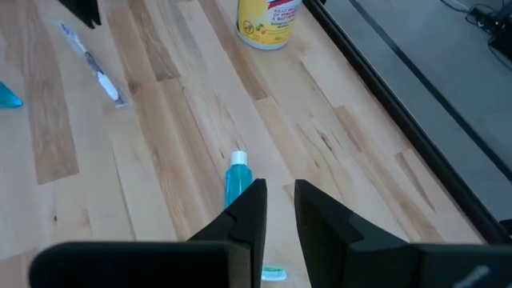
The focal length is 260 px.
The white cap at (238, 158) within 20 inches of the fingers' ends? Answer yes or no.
yes

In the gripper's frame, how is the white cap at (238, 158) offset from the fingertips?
1.4 inches to the left, 3.4 inches down and 9.1 inches forward

